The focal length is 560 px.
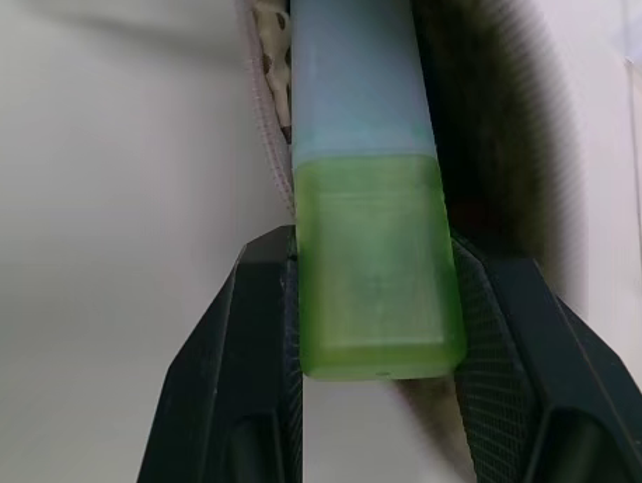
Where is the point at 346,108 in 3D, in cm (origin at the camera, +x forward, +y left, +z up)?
(9.3, -0.4, 2.3)

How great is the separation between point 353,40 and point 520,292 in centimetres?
5.5

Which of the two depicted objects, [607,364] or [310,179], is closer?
[607,364]

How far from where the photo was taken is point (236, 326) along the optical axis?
0.223 ft

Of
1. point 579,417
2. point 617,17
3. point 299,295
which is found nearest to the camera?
point 579,417

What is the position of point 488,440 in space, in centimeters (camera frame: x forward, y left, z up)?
(7.2, -2.1, -2.5)

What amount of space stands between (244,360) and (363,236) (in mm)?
29

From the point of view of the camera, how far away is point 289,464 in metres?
0.065

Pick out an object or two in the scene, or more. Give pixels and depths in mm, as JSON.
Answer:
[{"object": "highlighter", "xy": [362, 128], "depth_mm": 91}]

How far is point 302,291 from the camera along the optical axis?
0.271ft

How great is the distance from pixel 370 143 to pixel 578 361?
45mm

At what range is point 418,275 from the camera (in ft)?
0.266

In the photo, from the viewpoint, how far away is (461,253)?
8.2 cm

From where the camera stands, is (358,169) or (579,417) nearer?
(579,417)

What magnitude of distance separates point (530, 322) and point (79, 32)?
0.135 metres

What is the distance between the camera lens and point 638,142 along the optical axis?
11.86 inches

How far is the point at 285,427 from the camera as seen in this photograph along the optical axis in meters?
0.062

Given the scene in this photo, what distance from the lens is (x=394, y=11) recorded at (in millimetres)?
101
